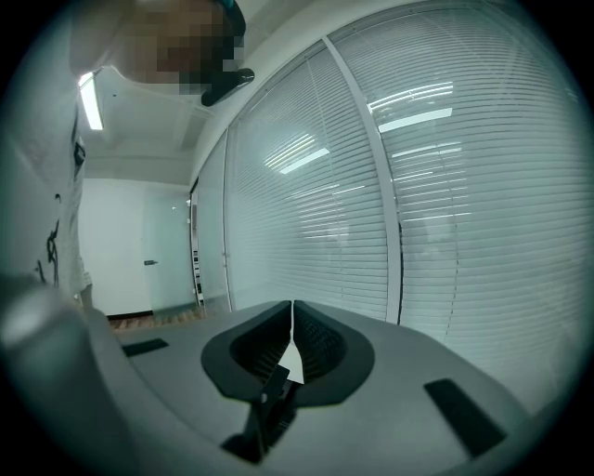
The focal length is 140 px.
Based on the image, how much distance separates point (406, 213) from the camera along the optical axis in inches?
12.65

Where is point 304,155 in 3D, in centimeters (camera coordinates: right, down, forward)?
(3.1, -33.8, 54.8)

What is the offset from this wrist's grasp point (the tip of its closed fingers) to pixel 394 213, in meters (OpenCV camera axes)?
(0.252, -0.109, 0.204)

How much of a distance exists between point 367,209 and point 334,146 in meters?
0.267

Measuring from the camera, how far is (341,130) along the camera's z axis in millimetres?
435

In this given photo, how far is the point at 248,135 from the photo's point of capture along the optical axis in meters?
0.872

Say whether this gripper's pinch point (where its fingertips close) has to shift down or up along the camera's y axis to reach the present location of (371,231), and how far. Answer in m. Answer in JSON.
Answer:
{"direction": "up", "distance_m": 0.066}

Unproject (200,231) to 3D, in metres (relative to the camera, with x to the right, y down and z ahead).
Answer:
(-1.351, -0.047, 1.714)

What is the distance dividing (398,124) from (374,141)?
0.113 metres

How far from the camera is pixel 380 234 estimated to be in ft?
1.236

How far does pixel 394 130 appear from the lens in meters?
0.315

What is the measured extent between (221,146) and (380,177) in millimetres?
1568

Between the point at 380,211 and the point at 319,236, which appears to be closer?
the point at 380,211

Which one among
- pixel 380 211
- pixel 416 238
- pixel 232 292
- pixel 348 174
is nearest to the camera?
pixel 416 238

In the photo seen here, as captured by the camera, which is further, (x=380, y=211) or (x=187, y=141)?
(x=187, y=141)

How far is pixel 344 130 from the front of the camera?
1.396 ft

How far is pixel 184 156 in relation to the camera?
2.488 m

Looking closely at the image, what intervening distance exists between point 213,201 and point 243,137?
2.285 ft

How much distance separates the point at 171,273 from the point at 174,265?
186 millimetres

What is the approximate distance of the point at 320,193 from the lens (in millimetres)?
507

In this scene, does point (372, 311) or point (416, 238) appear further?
point (372, 311)

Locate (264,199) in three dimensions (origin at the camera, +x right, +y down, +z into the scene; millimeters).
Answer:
(-182, -195, 734)

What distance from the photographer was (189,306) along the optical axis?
7.926 feet

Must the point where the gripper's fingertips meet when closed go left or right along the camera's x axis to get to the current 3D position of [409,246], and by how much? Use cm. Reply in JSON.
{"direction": "right", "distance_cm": 30.9}

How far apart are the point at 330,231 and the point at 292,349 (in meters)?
0.552

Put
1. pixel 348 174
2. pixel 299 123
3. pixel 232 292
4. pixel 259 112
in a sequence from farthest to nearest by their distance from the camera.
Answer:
pixel 232 292 > pixel 259 112 > pixel 299 123 > pixel 348 174

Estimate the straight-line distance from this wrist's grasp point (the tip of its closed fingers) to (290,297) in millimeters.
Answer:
561
